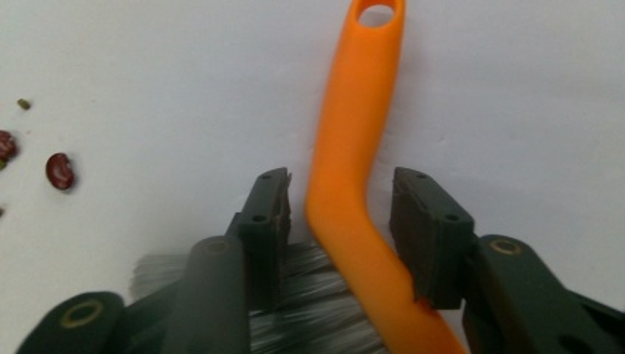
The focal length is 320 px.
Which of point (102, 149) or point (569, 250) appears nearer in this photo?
point (569, 250)

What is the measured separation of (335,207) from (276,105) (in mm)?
62

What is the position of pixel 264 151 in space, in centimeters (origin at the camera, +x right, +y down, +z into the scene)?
(-1.8, -1.0, 12.3)

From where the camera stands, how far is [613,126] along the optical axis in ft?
0.383

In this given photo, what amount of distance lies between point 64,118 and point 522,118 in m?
0.186

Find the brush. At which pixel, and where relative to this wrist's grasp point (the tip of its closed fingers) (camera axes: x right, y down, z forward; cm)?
[354,148], offset (0.3, -1.4, -2.2)

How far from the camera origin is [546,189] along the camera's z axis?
11.0 centimetres

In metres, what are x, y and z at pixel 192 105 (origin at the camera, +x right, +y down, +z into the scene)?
(-0.050, -0.030, 0.134)

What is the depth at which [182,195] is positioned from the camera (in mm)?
118

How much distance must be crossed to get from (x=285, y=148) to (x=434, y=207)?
65 millimetres

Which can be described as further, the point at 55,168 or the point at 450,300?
the point at 55,168

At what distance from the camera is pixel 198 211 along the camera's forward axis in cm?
11.5

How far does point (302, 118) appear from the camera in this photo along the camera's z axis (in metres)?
0.127

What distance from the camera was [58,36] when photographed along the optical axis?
0.155 meters

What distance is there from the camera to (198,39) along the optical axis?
0.148 meters

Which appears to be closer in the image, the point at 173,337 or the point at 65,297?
the point at 173,337

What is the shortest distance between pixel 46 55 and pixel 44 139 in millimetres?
48

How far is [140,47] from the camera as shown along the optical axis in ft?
0.488
